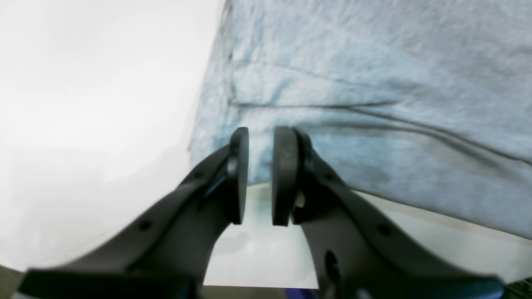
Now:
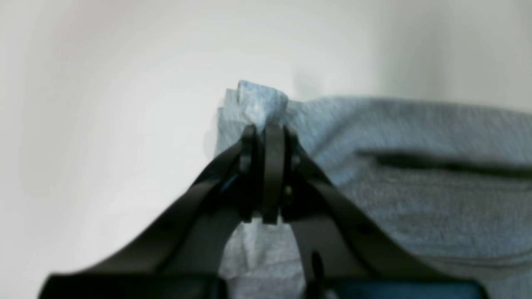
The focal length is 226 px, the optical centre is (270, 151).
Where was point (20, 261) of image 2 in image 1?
out of view
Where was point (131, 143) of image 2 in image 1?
out of view
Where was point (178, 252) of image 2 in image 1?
on the gripper
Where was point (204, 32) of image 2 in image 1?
out of view
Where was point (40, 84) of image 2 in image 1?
out of view
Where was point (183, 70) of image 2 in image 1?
out of view
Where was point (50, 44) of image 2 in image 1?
out of view
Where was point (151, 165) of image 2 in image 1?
out of view
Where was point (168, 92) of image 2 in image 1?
out of view
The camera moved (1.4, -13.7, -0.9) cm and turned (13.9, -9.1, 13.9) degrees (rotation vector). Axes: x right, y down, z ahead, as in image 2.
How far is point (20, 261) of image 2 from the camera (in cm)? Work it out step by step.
Same point in image 1: out of view, so can't triangulate
Depth by eye ≈ 18.8 cm
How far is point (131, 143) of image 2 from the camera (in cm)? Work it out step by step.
Same point in image 1: out of view, so can't triangulate
Depth by eye ≈ 21.0 cm
